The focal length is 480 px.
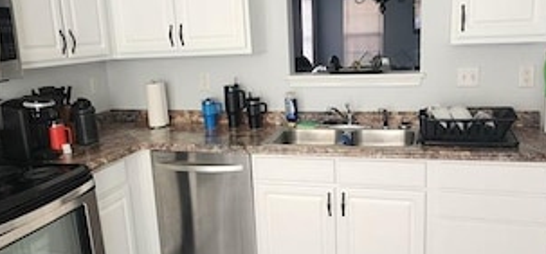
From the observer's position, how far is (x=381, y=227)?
236 centimetres

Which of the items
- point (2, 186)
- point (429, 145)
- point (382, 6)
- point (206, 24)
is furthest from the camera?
point (382, 6)

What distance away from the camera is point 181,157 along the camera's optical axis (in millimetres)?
2601

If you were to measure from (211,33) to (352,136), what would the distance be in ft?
3.24

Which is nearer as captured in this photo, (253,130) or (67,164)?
(67,164)

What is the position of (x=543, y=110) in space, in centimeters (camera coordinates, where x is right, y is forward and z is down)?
(143, 256, -8)

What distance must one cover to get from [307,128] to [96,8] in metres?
1.39

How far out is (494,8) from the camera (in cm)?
227

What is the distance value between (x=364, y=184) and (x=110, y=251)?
132 centimetres

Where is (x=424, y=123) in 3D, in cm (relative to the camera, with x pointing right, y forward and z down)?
(72, 229, -2)

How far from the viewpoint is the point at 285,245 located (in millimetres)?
2550

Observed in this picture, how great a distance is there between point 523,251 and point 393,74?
1135mm

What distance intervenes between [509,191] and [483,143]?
245mm

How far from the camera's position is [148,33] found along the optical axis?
282 centimetres

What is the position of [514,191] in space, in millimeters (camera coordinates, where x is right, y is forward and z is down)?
(1069, 2137, 289)

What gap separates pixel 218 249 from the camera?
2672 millimetres

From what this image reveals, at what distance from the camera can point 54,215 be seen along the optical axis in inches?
75.6

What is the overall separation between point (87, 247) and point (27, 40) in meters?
1.03

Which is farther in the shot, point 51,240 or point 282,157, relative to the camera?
point 282,157

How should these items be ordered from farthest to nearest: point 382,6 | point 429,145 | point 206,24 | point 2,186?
point 382,6 → point 206,24 → point 429,145 → point 2,186

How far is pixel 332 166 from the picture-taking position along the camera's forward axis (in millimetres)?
2370

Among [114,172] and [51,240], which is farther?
[114,172]

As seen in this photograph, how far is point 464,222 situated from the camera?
7.33ft
